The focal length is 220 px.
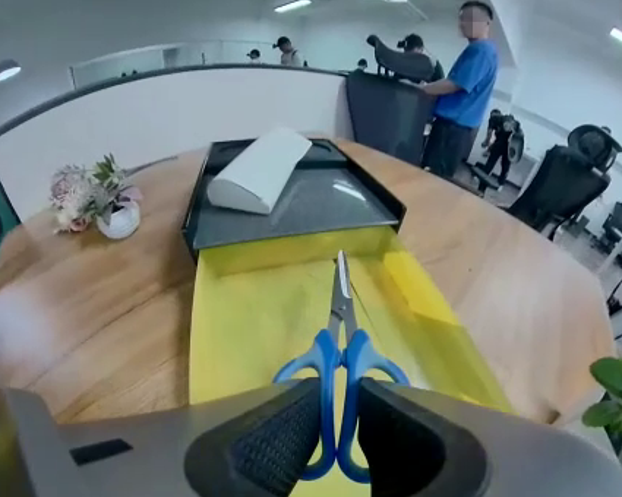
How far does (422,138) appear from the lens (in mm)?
991

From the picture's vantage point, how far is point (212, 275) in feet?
0.703

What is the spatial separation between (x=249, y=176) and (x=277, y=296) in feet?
0.380

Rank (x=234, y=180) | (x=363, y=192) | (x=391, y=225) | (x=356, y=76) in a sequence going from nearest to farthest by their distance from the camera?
(x=234, y=180) < (x=391, y=225) < (x=363, y=192) < (x=356, y=76)

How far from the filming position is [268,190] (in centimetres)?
20.9

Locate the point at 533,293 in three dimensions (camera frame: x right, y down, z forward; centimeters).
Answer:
(32.4, 5.8, 22.7)

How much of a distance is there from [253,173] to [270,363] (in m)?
0.170

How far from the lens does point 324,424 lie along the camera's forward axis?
0.091 metres

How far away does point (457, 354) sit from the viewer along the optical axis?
14.1 cm

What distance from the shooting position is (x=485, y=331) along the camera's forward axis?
0.184m

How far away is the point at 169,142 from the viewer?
52.2 cm

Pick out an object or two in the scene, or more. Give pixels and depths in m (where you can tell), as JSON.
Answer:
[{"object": "scissors", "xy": [343, 323]}, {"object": "black box", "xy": [324, 208], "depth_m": 0.226}, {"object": "yellow tray", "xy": [252, 323], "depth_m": 0.186}]

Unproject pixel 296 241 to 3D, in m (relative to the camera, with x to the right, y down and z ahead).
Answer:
(-0.014, -0.006, 0.209)

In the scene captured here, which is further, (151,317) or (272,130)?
(272,130)

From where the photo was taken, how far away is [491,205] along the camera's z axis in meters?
0.444

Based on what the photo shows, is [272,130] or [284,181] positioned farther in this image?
[272,130]

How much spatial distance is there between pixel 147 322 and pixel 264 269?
0.127 meters

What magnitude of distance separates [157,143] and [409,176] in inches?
25.21
